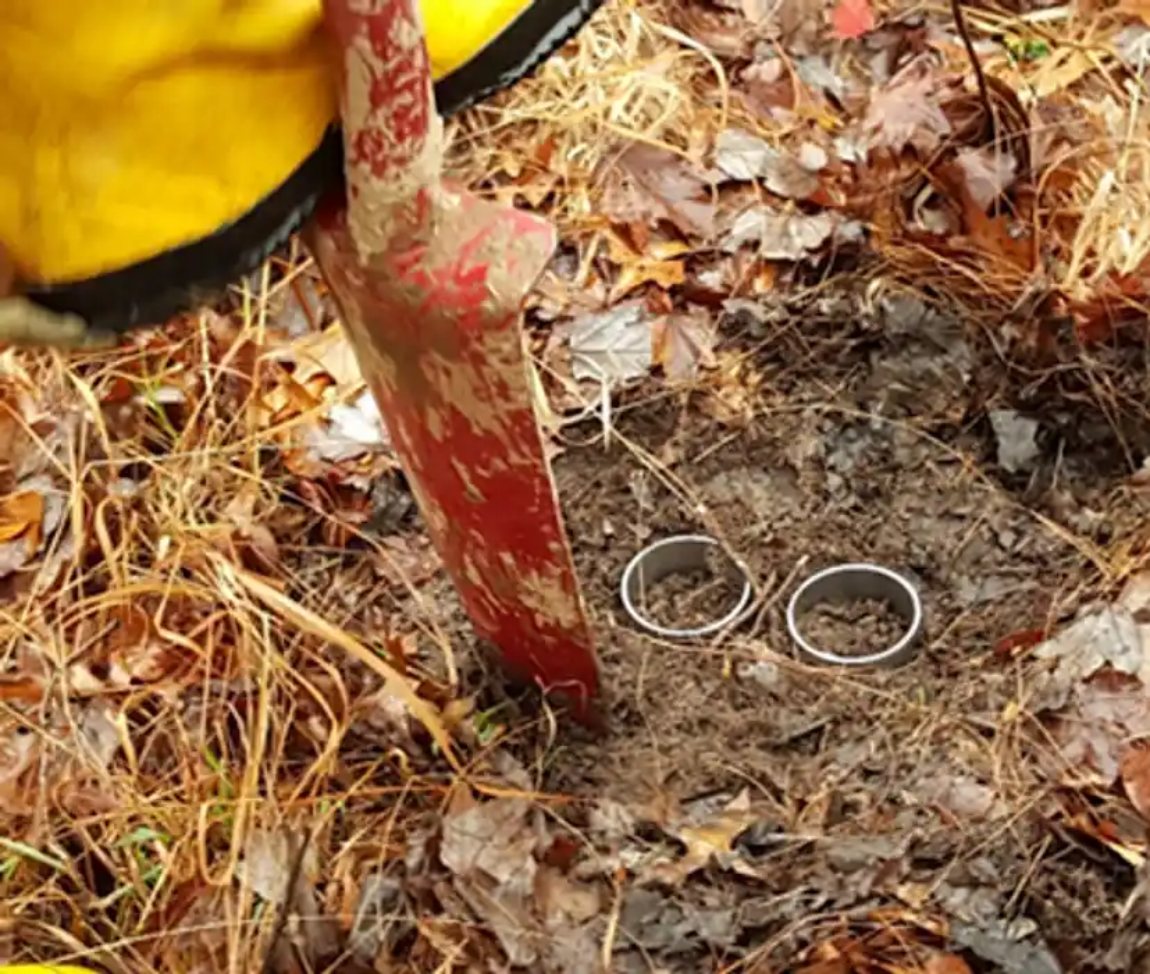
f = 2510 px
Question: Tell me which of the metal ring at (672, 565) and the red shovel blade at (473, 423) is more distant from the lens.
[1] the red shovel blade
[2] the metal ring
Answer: 2

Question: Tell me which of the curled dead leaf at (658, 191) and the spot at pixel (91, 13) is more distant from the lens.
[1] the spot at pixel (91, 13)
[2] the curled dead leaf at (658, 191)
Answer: 2

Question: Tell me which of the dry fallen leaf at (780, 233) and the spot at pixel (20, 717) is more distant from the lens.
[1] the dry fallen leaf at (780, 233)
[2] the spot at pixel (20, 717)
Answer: 1

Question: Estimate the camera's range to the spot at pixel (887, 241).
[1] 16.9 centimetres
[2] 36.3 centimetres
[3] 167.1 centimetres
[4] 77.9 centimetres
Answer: 3

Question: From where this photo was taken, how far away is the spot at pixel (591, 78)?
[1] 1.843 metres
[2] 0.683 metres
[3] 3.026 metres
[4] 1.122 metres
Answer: 1

